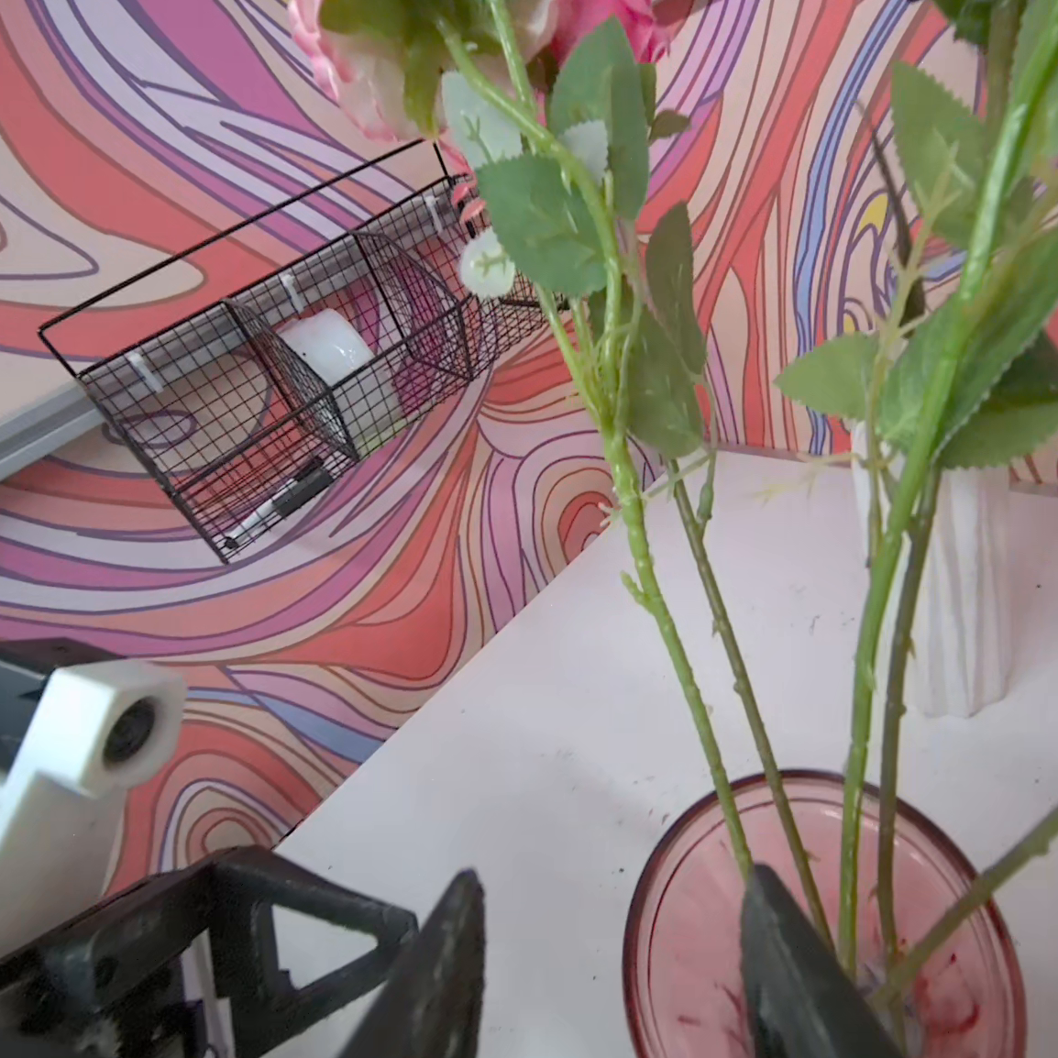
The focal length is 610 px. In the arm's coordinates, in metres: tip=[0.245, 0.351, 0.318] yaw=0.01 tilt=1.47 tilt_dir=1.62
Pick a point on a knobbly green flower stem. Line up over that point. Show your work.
Knobbly green flower stem: at (988, 200)
Where the gripper would land: below the picture
Error right in the picture ≈ 0.094 m
Error up in the picture ≈ 0.067 m
Picture right, in the arm's axes = (cos(yaw), sin(yaw)) = (cos(0.01), sin(0.01)) = (1.000, 0.010)
Picture up, in the arm's axes = (-sin(yaw), cos(yaw)) = (-0.010, 1.000)
Move = error right × picture right + error up × picture up = 0.094 × (1.000, 0.010) + 0.067 × (-0.010, 1.000) = (0.093, 0.068) m
Target = tip + move = (0.245, 0.351) + (0.093, 0.068) = (0.338, 0.419) m
Length of the move = √(0.093² + 0.068²) = 0.115 m
Lined up to begin with (within 0.02 m)? 0.115 ≥ 0.02, so no
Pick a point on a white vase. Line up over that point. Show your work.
White vase: at (958, 666)
Where the gripper would land: below the picture
Error right in the picture ≈ 0.152 m
Error up in the picture ≈ 0.235 m
Picture right, in the arm's axes = (cos(yaw), sin(yaw)) = (cos(0.01), sin(0.01)) = (1.000, 0.010)
Picture up, in the arm's axes = (-sin(yaw), cos(yaw)) = (-0.010, 1.000)
Move = error right × picture right + error up × picture up = 0.152 × (1.000, 0.010) + 0.235 × (-0.010, 1.000) = (0.150, 0.237) m
Target = tip + move = (0.245, 0.351) + (0.150, 0.237) = (0.395, 0.588) m
Length of the move = √(0.150² + 0.237²) = 0.280 m
Lined up to begin with (within 0.02 m)? 0.280 ≥ 0.02, so no
